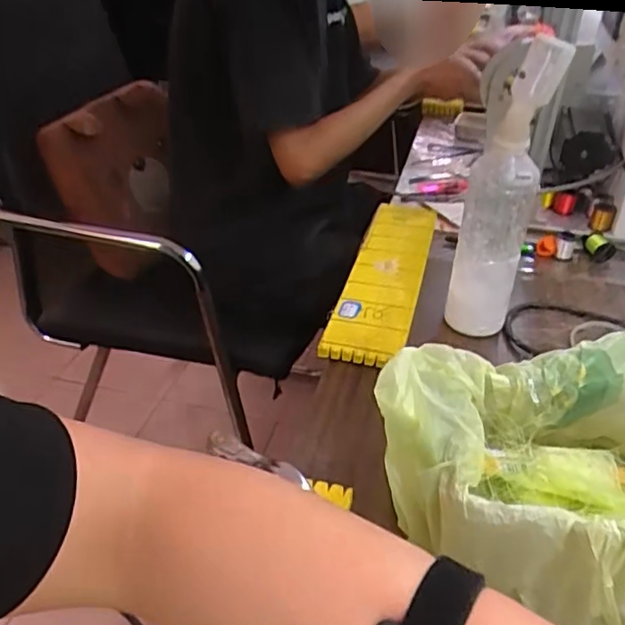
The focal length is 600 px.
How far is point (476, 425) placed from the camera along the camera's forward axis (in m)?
0.389

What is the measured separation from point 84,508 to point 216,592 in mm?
66

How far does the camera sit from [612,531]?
1.059 feet

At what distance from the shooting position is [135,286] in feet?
3.438

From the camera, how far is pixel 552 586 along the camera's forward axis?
334 mm

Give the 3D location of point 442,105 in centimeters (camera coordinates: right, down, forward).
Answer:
(27.7, -44.1, 128.6)

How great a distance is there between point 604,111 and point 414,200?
0.306 meters

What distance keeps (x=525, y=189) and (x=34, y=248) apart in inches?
33.01

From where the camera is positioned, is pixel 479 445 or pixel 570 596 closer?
pixel 570 596

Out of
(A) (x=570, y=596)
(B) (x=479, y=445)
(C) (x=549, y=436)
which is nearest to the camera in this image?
(A) (x=570, y=596)

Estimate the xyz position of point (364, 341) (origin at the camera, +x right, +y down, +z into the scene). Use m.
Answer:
(0.052, 0.029, 0.604)

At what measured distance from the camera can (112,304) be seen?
109.4 centimetres

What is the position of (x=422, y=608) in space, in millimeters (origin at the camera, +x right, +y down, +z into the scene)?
(42, 111, 227)

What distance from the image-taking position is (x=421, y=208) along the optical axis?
891 millimetres

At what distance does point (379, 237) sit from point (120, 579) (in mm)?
605

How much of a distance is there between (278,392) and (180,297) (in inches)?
10.22

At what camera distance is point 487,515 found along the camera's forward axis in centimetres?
33.3

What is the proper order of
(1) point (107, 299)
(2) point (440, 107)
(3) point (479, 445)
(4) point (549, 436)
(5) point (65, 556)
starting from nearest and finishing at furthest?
(5) point (65, 556)
(3) point (479, 445)
(4) point (549, 436)
(1) point (107, 299)
(2) point (440, 107)

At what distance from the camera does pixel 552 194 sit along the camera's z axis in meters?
0.826

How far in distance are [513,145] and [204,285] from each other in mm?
536

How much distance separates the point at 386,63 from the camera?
1.331 meters

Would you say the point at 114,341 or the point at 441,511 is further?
the point at 114,341

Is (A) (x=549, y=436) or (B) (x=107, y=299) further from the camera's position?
(B) (x=107, y=299)
